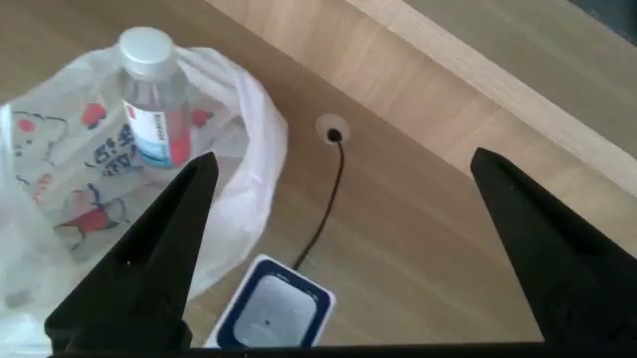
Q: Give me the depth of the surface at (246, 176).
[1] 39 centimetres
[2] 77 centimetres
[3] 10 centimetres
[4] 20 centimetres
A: 1
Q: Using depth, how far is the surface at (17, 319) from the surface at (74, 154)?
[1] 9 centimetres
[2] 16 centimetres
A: 2
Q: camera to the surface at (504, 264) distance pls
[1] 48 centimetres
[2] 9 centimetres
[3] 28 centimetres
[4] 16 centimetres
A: 1
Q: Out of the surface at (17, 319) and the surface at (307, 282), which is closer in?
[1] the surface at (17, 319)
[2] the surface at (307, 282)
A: 1
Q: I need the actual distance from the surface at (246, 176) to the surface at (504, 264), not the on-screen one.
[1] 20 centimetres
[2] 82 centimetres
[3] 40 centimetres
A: 3
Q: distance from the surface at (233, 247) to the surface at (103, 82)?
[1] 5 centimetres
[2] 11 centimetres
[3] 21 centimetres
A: 3
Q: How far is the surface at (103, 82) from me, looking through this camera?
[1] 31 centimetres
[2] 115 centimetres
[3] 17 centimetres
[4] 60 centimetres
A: 1
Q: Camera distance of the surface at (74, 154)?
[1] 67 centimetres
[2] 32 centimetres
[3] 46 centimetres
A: 2
